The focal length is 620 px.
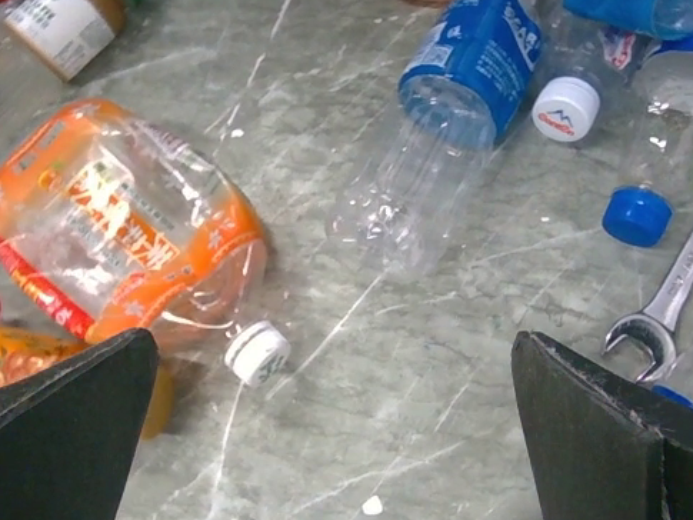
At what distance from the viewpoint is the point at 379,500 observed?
31.4cm

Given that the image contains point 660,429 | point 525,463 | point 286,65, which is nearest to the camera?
point 660,429

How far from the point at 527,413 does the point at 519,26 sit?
26.8cm

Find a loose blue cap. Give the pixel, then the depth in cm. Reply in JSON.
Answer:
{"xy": [637, 216], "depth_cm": 30.5}

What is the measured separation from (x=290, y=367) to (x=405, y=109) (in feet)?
0.507

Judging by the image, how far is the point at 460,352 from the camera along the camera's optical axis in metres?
0.332

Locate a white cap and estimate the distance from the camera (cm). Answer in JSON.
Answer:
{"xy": [257, 353], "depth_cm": 30.2}

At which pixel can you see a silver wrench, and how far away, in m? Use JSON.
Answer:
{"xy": [676, 290], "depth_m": 0.317}

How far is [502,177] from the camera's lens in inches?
14.28

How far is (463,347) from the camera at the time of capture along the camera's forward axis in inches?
13.10

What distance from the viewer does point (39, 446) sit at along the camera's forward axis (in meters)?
0.098

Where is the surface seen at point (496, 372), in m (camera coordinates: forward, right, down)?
(0.325, 0.079, 0.059)

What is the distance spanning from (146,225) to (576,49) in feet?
0.825

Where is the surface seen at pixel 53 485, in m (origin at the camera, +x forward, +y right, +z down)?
(0.102, -0.048, 0.037)

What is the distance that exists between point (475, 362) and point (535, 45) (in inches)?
7.13

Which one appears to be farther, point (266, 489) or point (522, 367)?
point (266, 489)

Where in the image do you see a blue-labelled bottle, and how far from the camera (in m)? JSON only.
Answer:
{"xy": [469, 69], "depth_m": 0.319}

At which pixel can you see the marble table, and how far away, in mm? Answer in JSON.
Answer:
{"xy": [355, 412], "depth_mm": 332}

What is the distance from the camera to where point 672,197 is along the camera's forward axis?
1.104ft

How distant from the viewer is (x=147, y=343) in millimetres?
148

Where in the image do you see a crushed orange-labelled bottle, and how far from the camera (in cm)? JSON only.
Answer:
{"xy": [119, 222], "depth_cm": 34.4}

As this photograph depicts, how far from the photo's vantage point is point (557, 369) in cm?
11.5

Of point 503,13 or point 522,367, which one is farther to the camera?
point 503,13
